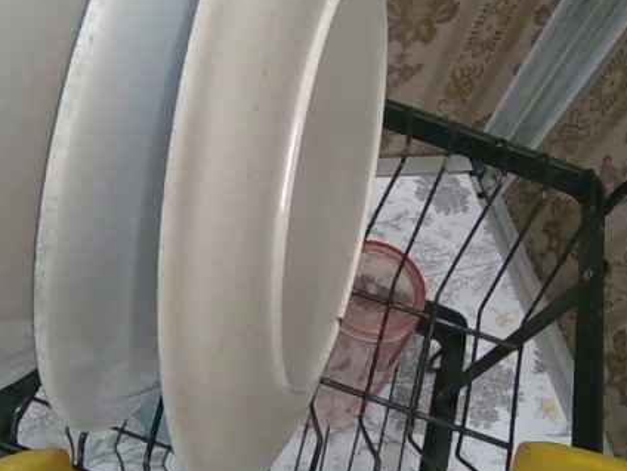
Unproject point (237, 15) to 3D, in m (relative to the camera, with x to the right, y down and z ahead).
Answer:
(-0.013, -0.038, 0.099)

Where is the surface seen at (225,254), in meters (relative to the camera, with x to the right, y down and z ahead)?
(-0.016, 0.003, 0.106)

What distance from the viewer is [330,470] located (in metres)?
0.422

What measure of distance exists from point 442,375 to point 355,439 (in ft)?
0.269

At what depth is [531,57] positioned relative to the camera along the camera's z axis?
0.543 metres

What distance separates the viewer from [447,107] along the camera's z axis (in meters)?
0.586

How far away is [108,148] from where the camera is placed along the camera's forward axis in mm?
95

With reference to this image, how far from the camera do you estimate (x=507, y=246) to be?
593 millimetres

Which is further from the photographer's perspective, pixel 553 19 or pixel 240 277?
pixel 553 19

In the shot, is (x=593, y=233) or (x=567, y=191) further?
(x=567, y=191)

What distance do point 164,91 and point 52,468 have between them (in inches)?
2.43

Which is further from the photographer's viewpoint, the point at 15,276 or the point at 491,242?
the point at 491,242

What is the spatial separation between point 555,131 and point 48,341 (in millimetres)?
560

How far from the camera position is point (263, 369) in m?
0.131

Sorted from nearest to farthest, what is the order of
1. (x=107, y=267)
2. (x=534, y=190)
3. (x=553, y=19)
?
(x=107, y=267), (x=553, y=19), (x=534, y=190)

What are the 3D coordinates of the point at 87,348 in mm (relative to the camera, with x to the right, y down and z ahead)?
(-48, 24, 119)

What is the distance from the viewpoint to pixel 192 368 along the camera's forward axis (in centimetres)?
10.8

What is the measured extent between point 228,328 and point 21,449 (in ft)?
0.340

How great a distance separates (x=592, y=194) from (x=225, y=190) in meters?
0.231

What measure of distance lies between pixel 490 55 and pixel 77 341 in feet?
1.663

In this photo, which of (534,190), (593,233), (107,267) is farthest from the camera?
(534,190)

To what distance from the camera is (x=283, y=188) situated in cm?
11.7

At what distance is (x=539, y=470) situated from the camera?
8.5 centimetres
